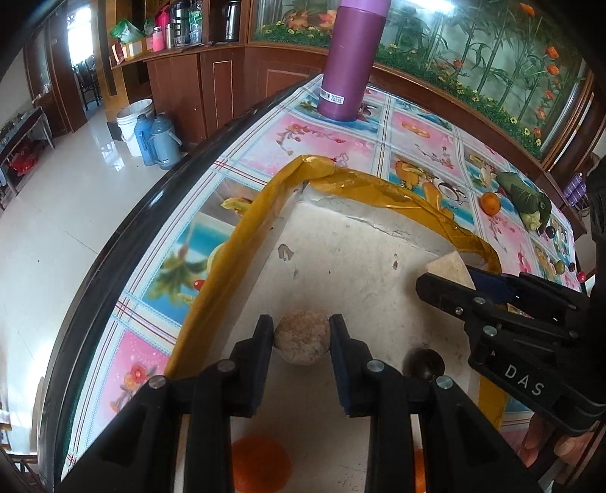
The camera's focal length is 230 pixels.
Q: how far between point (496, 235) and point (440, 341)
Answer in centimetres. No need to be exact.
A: 19 cm
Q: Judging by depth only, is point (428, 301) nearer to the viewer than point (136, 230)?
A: yes
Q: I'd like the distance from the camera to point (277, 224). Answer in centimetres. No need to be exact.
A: 15 cm
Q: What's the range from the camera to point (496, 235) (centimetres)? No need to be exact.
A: 22 cm
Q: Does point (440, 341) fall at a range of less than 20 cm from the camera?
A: yes
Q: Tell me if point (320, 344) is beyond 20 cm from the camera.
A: no
